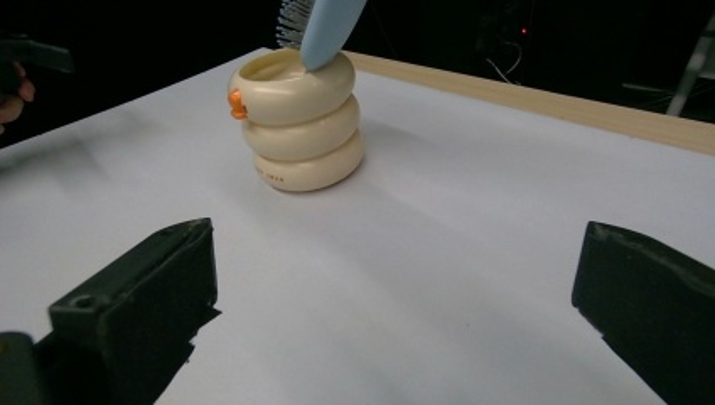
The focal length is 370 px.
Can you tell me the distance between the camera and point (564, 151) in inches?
12.35

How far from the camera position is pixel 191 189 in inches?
13.92

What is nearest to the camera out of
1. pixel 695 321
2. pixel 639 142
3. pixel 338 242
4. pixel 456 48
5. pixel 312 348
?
pixel 695 321

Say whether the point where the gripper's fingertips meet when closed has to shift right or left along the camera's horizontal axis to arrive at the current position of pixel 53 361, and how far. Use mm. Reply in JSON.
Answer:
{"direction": "left", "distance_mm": 54}

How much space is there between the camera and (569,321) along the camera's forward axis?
0.196 m

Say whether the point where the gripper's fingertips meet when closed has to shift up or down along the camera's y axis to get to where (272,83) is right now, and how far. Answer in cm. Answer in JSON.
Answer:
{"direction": "up", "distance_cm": 9.4}

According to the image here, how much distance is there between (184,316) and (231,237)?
22.6cm

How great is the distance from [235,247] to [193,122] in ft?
0.859

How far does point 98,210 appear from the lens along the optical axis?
1.147ft

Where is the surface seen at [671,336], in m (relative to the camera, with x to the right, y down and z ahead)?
(0.056, 0.024, 0.065)

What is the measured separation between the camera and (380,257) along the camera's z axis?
25.2cm

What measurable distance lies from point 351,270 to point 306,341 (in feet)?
0.184

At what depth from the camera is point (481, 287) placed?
221 mm

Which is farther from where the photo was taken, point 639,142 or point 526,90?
point 526,90

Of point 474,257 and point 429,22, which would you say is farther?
point 429,22

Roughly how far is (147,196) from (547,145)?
37.6 cm

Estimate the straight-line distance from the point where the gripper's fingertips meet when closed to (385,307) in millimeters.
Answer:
121

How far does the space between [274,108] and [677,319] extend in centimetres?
24.8

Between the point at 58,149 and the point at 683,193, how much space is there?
0.649 meters

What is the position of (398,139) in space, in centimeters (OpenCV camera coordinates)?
(4.3, -6.5, 36.7)

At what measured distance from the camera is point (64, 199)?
1.220 ft

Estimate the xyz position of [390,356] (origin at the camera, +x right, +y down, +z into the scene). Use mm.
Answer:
(18, 82, 196)

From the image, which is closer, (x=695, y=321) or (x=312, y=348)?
(x=695, y=321)

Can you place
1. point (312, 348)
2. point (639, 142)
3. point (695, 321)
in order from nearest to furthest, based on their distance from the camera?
point (695, 321), point (312, 348), point (639, 142)

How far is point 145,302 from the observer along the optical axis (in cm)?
6.3

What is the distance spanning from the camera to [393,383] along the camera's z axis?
18.5cm

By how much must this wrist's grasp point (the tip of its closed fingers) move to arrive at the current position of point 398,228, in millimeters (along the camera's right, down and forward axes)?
(22, 10, 158)
